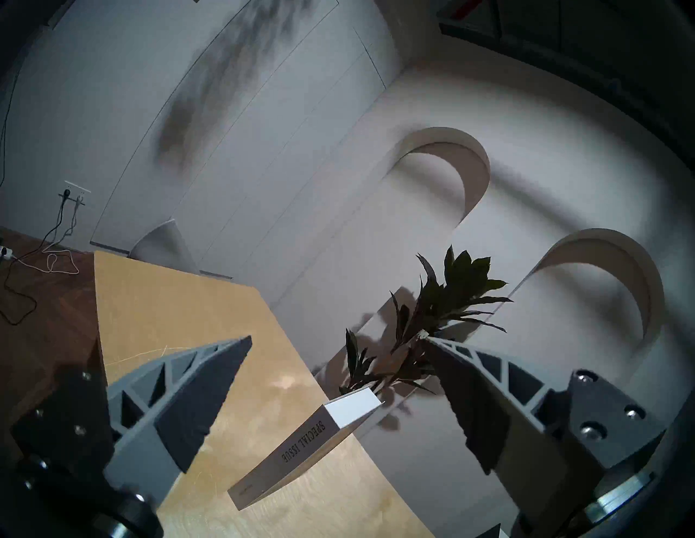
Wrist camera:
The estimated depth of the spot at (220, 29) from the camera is 1.14 m.
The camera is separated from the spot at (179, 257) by 1.68 m.
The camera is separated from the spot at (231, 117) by 1.52 m.
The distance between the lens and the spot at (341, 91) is 1.85 m.
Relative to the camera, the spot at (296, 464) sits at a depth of 0.34 m.
